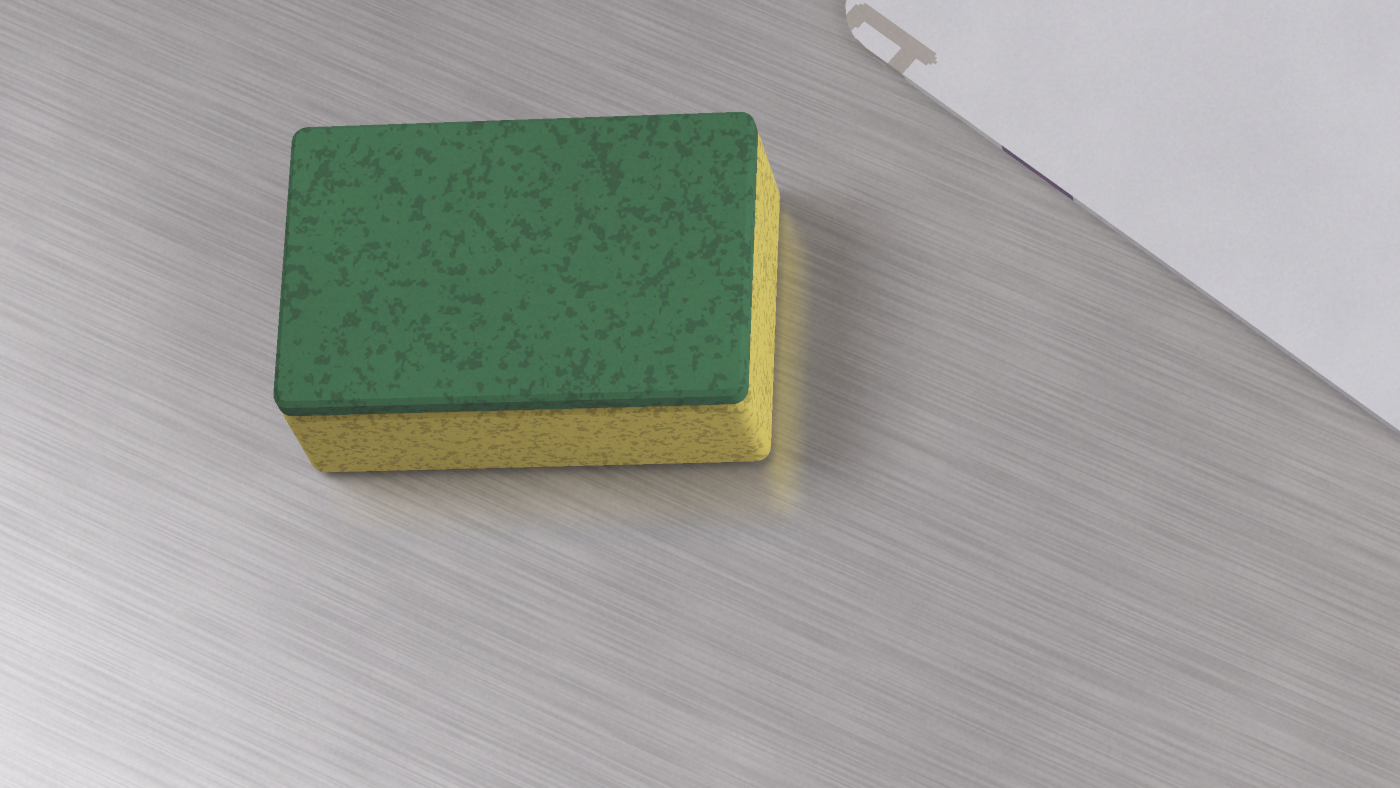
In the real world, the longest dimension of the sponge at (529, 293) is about 3.7 inches.
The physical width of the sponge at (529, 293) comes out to 2.6 inches.
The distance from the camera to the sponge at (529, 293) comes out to 41.7 inches.
